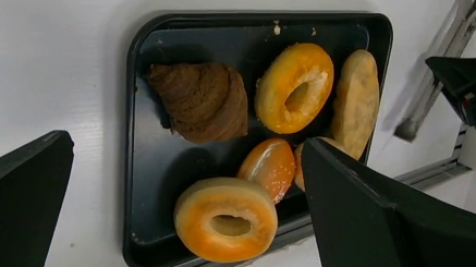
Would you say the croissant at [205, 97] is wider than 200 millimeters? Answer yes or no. No
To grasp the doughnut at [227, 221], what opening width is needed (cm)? Around 9.5 centimeters, I'd say.
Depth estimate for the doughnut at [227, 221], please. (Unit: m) Maybe 0.403 meters.
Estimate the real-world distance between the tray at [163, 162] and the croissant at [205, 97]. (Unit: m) I'd say 0.081 meters.
